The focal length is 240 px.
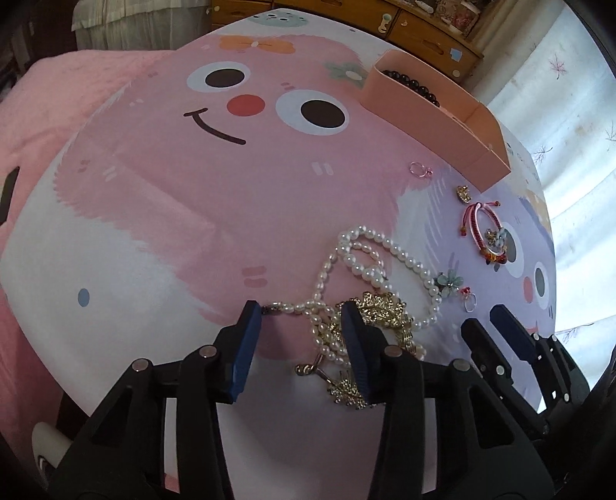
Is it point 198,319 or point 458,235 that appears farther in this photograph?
point 458,235

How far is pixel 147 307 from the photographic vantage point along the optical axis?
11.6 centimetres

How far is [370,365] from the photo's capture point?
0.072 metres

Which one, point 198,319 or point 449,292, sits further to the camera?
point 449,292

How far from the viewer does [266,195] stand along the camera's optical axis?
0.507 feet

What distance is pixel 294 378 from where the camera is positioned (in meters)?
0.119

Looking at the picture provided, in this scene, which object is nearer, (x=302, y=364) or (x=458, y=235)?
(x=302, y=364)

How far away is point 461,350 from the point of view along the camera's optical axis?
0.465 ft

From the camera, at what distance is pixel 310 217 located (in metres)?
0.155

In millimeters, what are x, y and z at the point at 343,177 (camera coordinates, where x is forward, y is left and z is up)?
(172, -31, 48)

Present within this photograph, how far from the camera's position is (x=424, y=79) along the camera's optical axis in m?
0.235

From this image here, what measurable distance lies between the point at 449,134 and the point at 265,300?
221 millimetres

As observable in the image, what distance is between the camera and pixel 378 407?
119mm

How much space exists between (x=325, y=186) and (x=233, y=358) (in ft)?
0.422

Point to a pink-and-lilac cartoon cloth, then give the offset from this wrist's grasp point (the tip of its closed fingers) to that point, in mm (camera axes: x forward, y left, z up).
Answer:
[193, 200], offset (13, 72, 62)

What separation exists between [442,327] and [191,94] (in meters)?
0.297

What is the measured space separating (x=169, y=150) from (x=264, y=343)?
0.505 feet

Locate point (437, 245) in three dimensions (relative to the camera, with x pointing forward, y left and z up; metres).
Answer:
(0.168, -0.109, -0.003)
